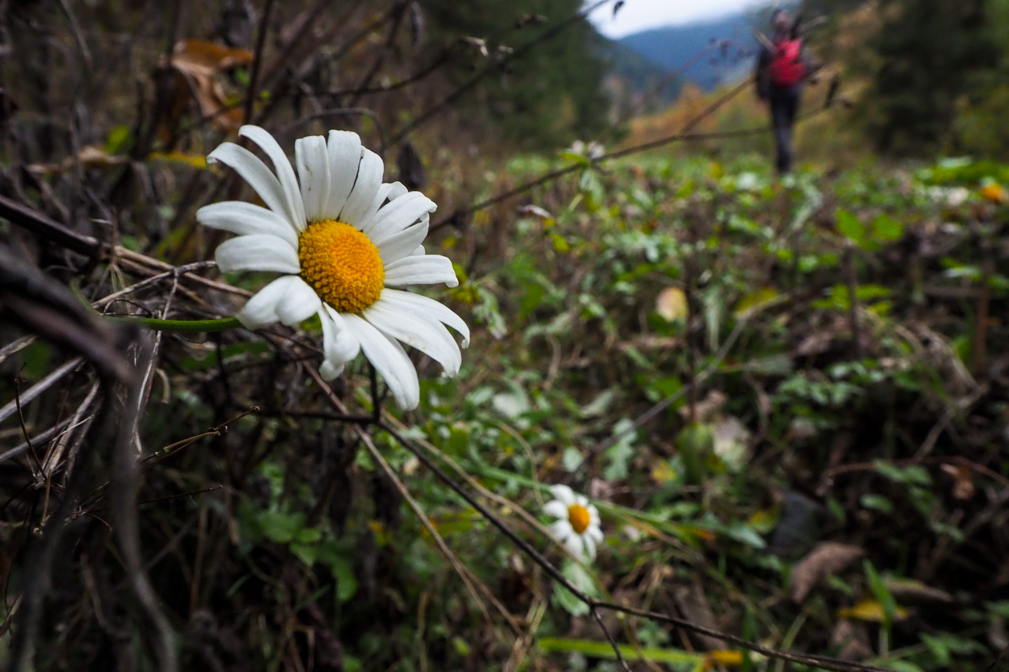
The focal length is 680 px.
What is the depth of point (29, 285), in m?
0.073
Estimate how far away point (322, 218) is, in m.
0.125
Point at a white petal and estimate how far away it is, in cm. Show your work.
Location: (279, 169)
Edges: (250, 124), (304, 229)
Size in pixels = sqrt((304 - 250)^2 + (229 - 124)^2) = 118 px
Physical size ≈ 2.0 cm
Distance from the camera = focal length * physical size / size in pixels = 680 * 2.0 / 118 = 11.5 cm
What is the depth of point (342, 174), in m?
0.123
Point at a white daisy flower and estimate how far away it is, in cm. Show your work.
Location: (339, 255)
Edges: (238, 132), (446, 374)
Size in pixels = sqrt((446 - 238)^2 + (374 - 132)^2) = 319 px
Physical size ≈ 5.6 cm
Distance from the camera = focal length * physical size / size in pixels = 680 * 5.6 / 319 = 11.9 cm
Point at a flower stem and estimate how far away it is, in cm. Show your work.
Location: (182, 323)
Edges: (111, 318), (240, 325)
Size in pixels = sqrt((240 - 111)^2 + (325 - 318)^2) = 129 px
Physical size ≈ 2.0 cm
Distance from the camera = focal length * physical size / size in pixels = 680 * 2.0 / 129 = 10.5 cm
